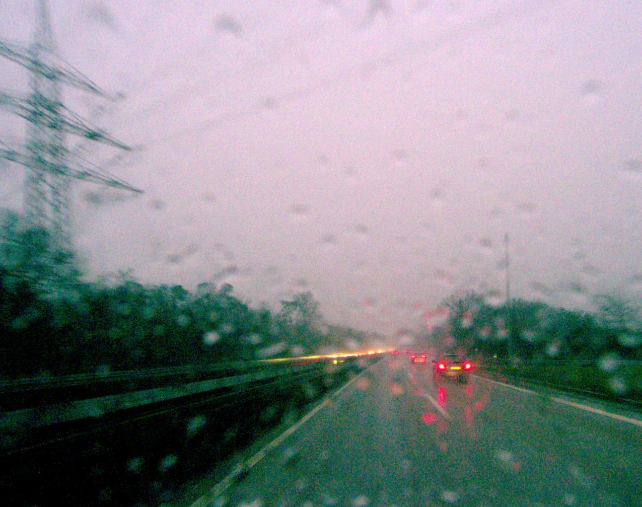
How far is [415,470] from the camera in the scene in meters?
5.70

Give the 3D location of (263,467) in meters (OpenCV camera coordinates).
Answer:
(-0.77, 2.77, 6.10)

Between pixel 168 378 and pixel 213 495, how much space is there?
9.80 ft

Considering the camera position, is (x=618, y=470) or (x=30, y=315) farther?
(x=30, y=315)

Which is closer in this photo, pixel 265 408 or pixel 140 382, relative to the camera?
pixel 140 382

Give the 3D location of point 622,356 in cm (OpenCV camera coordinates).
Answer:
(868, 282, 1268)

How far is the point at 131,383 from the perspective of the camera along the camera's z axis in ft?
21.6

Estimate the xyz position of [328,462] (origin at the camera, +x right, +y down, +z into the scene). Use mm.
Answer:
(97, 2792, 6223)

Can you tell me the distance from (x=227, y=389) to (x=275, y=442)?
11.4 feet

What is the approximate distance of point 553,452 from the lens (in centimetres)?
654

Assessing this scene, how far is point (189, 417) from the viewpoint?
7917 millimetres

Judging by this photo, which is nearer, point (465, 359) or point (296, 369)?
point (296, 369)

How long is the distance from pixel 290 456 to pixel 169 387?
254 cm

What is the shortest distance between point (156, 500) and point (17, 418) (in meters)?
1.53

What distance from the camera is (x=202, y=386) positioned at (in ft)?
32.3

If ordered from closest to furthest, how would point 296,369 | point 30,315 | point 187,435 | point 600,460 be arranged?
point 600,460
point 187,435
point 296,369
point 30,315

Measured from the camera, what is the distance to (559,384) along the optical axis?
1741cm

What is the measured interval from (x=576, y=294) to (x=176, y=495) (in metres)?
12.5

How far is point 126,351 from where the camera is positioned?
56304 mm

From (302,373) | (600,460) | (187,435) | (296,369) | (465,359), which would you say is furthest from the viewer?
(465,359)

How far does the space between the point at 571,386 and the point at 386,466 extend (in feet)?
45.2

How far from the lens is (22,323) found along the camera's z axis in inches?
2001

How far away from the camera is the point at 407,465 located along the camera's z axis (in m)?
5.97
